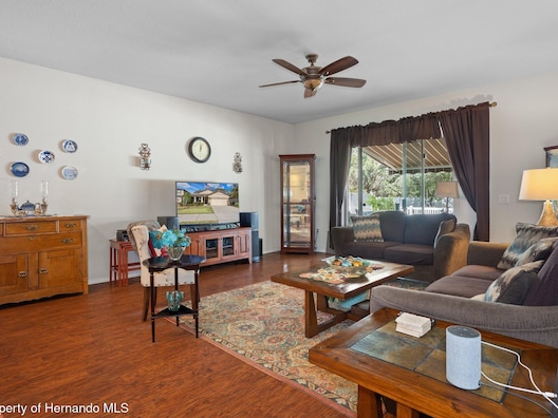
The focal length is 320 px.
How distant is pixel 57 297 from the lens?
3672 mm

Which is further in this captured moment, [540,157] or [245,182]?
[245,182]

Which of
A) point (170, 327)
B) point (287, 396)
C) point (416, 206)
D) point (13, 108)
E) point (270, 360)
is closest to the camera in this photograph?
point (287, 396)

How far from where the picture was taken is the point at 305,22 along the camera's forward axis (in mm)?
2863

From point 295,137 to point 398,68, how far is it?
10.9ft

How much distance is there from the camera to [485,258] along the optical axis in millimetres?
3268

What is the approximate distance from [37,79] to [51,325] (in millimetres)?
2875

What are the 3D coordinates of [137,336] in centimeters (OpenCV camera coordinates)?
(-116, 104, 264)

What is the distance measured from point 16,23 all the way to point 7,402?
3.07 meters

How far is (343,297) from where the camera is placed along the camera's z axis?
2.31m

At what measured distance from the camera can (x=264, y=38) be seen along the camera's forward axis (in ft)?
10.3

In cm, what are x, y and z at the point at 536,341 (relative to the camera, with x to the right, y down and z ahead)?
(99, 51, 127)

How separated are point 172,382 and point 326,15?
304 cm

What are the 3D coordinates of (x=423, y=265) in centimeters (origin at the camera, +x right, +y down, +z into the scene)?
(176, 69, 397)

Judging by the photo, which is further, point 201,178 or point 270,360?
point 201,178

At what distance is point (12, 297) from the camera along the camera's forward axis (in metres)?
3.30

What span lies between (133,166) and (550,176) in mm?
5062

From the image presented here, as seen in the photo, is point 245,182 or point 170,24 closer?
point 170,24

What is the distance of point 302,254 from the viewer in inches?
249

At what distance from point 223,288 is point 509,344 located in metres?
3.20

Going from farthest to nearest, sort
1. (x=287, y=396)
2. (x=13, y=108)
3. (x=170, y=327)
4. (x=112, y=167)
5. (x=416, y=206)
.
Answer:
(x=416, y=206) > (x=112, y=167) > (x=13, y=108) > (x=170, y=327) > (x=287, y=396)

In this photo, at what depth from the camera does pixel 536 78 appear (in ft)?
13.9

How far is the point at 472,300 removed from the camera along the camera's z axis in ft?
4.91
